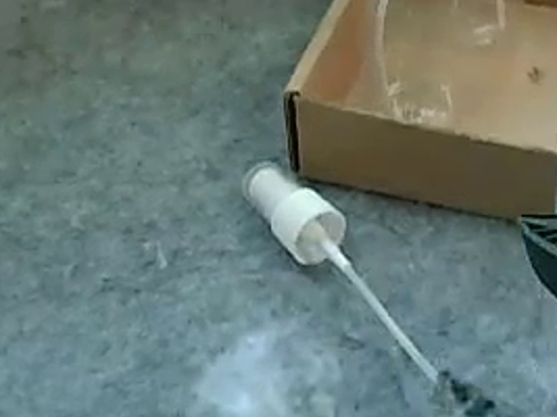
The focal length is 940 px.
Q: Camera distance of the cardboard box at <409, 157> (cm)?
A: 34.6 cm
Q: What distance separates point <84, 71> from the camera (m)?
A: 0.446 m
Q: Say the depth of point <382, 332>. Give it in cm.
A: 32.0 cm
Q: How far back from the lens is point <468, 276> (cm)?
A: 33.4 cm
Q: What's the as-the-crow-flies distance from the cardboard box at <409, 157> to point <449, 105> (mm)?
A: 63 mm
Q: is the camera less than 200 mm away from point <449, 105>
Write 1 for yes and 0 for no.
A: 0
